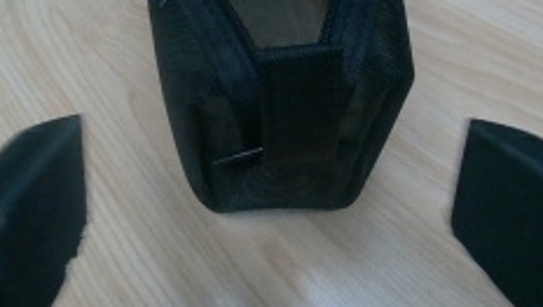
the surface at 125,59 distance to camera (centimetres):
22.8
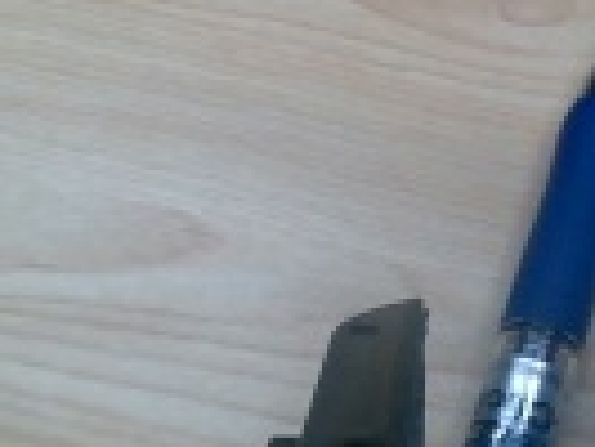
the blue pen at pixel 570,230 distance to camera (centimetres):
13.3
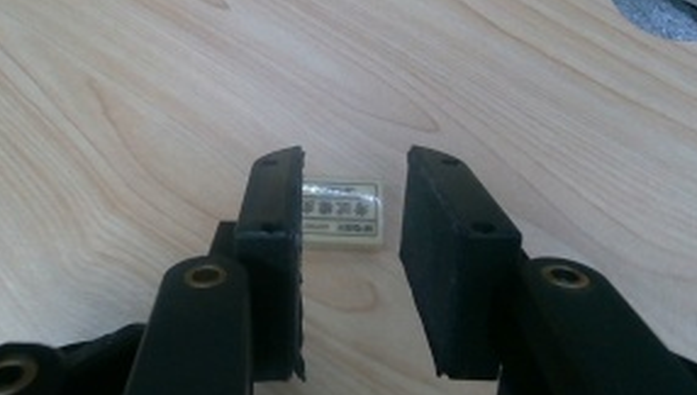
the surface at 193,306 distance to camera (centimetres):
6.7
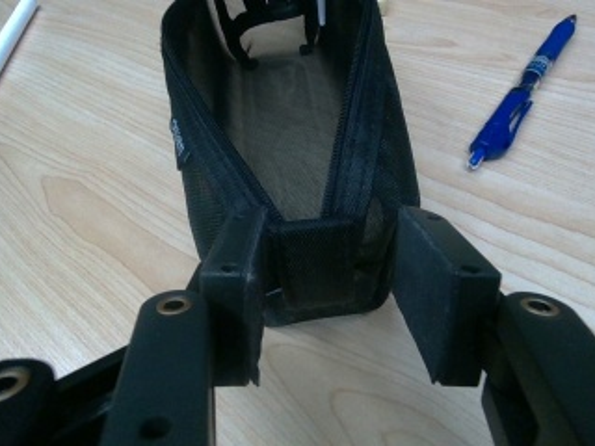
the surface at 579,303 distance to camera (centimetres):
15.4
